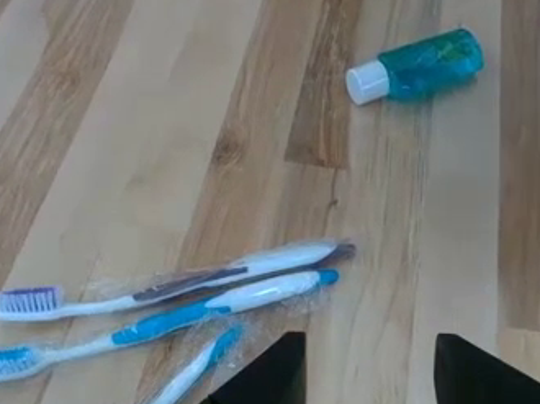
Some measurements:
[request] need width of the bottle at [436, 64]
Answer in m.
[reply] 0.034 meters
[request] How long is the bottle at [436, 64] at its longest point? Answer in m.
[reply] 0.092 meters
